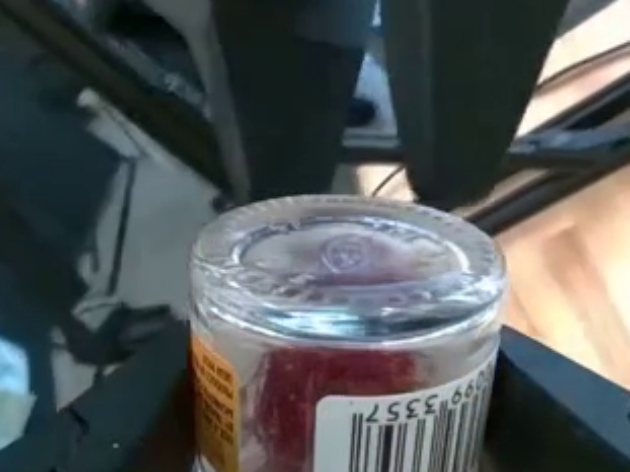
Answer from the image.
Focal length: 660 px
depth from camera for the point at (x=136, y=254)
110.7 in from the camera.
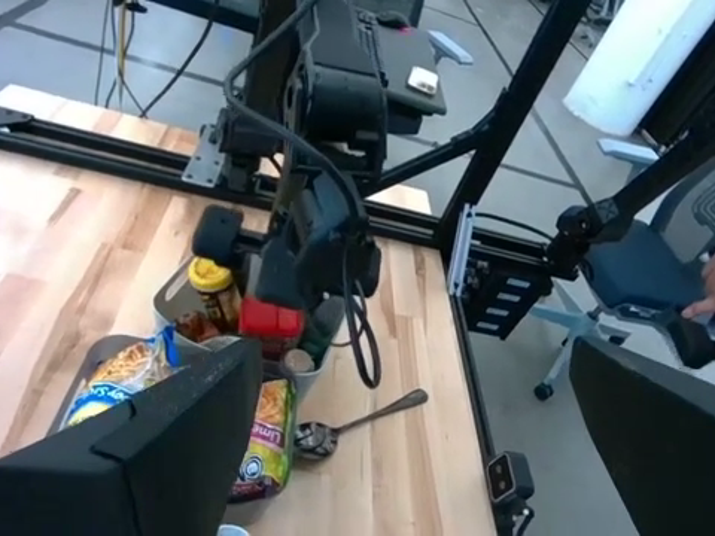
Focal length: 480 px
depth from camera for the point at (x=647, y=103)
151.5 in from the camera.
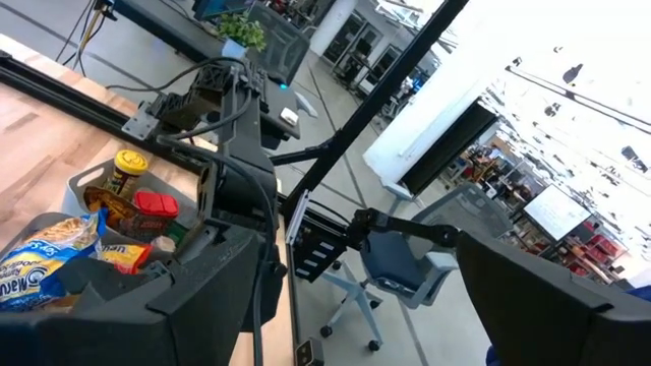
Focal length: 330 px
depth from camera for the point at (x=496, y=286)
3.4 in from the camera.
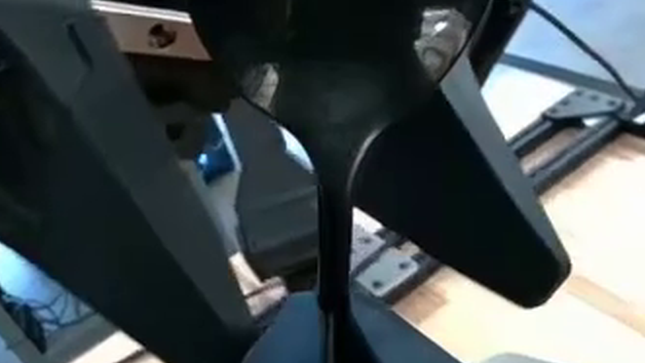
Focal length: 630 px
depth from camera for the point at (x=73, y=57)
3.1 in from the camera.
